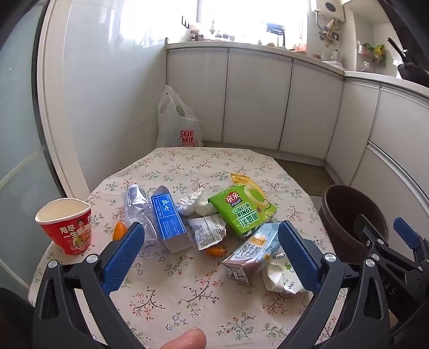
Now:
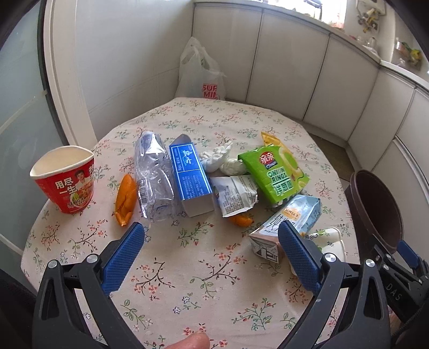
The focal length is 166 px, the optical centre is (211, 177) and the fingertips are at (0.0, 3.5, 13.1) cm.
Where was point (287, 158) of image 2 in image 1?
[252, 194]
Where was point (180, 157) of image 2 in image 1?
[160, 206]
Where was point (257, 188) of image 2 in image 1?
[226, 224]
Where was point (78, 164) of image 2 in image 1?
[79, 214]
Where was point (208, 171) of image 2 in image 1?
[185, 215]
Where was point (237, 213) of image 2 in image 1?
[210, 245]
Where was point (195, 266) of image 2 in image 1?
[181, 291]
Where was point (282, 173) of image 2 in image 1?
[247, 208]
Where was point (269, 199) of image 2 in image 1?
[236, 231]
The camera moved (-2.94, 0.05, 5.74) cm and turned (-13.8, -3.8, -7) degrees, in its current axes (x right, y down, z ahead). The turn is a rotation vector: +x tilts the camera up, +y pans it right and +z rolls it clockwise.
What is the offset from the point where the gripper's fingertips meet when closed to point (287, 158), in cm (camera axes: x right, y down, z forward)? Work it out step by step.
In image 1: (252, 194)
Lens distortion: too large to triangulate
Depth by eye ~ 28.4 cm
Right of the camera ~ 14.1 cm
Down from the camera ~ -3.6 cm
From the fingertips = (right, down, depth) - fingertips = (14.1, -3.6, 28.4) - (0.0, 3.5, 13.1) = (14.1, -7.1, 15.3) cm
Would closing now pinch that exact spot? no
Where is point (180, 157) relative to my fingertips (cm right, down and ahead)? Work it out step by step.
In image 1: (160, 206)
Lens distortion: small
Without the rotation = (160, 206) rotated by (13.8, 3.8, 7) degrees = (172, 160)
Parallax in x = 172 - 180 = -8 px, too small to triangulate
Depth by eye ~ 24.2 cm
Right of the camera = (x - centre x) * depth / focal length = (180 - 211) * 24.2 / 166 = -4.5 cm
Down from the camera = (y - centre y) * depth / focal length = (157 - 177) * 24.2 / 166 = -2.9 cm
From the fingertips = (right, down, depth) - fingertips = (-4.5, -2.9, 24.2) - (0.0, 3.5, 13.1) = (-4.5, -6.4, 11.1) cm
Would closing now pinch that exact spot? no
